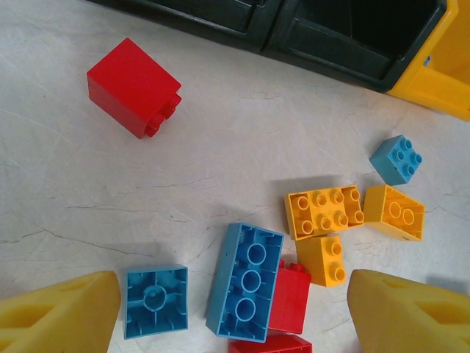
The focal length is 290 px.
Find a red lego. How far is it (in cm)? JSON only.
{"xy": [134, 87], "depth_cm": 15.3}
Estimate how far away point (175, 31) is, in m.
0.203
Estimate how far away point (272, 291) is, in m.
0.172
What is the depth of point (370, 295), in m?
0.079
